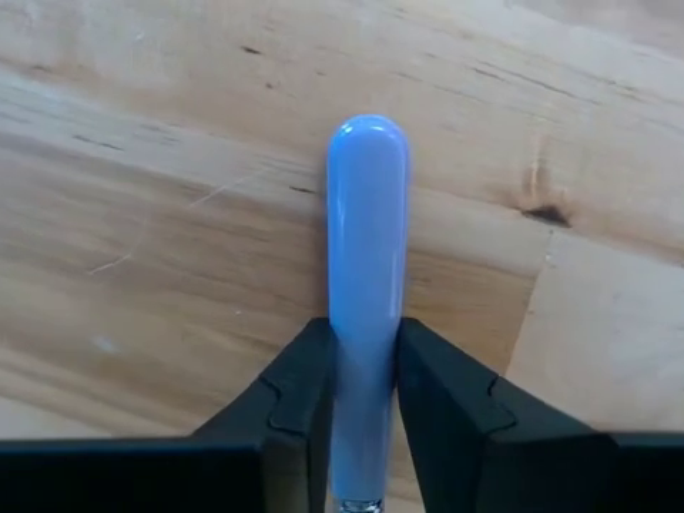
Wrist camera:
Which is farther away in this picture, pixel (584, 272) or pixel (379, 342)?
pixel (584, 272)
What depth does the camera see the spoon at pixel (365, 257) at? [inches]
4
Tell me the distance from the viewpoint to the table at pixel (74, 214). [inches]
4
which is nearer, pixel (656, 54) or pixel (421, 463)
pixel (421, 463)
